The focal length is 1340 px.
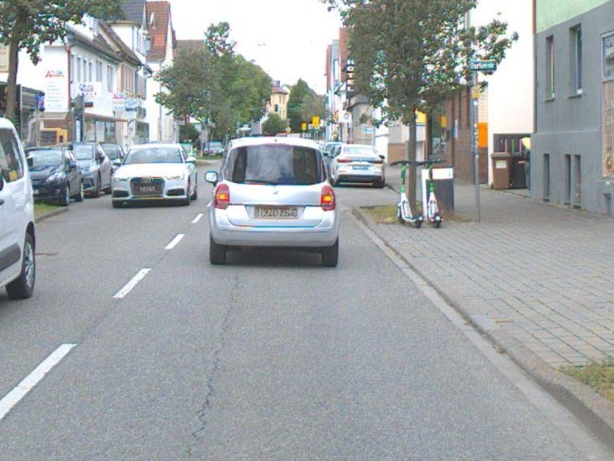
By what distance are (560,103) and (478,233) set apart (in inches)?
364

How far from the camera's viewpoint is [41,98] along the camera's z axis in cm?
5139

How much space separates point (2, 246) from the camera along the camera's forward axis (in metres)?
11.9

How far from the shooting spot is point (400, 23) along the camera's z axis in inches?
1074

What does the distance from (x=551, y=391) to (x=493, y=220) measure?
17.0 metres

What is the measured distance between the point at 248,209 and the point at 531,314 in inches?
189

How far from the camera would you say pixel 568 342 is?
10498mm

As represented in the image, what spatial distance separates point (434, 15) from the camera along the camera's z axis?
27603 millimetres

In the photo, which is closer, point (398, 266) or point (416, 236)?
point (398, 266)

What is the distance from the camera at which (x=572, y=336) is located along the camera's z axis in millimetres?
10875

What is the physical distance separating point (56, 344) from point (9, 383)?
1.74 meters

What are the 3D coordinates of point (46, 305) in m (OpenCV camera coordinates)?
(-2.53, 0.69, 13.00)

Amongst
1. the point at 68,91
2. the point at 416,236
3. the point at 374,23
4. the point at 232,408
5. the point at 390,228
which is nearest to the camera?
the point at 232,408

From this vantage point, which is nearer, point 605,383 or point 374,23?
point 605,383

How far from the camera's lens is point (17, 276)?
12739mm

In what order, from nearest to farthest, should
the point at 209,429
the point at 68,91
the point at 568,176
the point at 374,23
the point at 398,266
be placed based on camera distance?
the point at 209,429 < the point at 398,266 < the point at 374,23 < the point at 568,176 < the point at 68,91

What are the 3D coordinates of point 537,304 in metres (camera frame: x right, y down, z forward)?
(2.20, 0.67, 12.97)

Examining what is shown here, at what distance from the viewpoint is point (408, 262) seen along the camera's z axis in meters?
17.9

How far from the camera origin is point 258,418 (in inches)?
300

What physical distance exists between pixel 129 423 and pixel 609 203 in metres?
20.3

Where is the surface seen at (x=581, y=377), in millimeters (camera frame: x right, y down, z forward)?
(1755, 892, 8758)

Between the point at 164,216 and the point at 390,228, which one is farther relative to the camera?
the point at 164,216

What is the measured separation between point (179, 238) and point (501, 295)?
9.16 meters
